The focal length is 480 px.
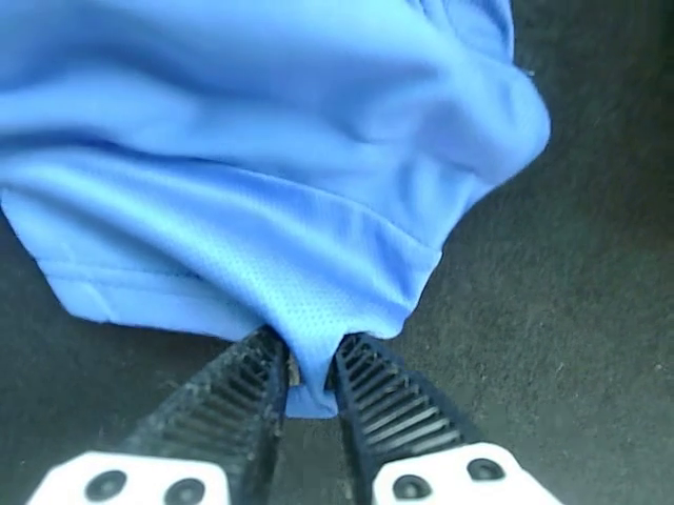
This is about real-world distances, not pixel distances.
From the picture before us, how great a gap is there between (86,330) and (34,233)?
0.042 m

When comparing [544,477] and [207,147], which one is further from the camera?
[544,477]

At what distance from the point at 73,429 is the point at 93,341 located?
35 millimetres

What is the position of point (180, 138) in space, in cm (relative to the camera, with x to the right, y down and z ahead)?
(-4.0, -2.8, 12.6)

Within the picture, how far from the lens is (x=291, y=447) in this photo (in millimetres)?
168

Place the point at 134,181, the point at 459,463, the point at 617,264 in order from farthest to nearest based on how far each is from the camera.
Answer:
1. the point at 617,264
2. the point at 134,181
3. the point at 459,463

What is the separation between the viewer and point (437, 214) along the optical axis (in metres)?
0.132

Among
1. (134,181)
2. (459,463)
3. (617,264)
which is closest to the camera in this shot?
(459,463)

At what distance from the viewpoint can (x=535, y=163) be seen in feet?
0.485

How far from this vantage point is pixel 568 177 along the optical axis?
149mm

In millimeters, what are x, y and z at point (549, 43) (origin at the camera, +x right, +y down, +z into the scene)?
(63, -58, 140)

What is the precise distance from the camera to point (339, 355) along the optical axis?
4.49 inches

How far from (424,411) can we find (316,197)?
0.062m

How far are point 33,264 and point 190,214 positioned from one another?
0.067 meters

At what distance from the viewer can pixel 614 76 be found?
141mm

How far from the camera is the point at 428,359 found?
16.3 cm

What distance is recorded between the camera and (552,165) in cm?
14.8

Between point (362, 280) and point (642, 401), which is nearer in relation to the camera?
point (362, 280)

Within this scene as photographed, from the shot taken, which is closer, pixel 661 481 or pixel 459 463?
pixel 459 463

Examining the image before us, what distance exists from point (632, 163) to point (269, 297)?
11.8cm

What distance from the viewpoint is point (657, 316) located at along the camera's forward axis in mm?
159

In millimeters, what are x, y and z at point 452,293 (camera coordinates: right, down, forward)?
(40, 16, 157)

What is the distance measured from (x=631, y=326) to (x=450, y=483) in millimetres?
118
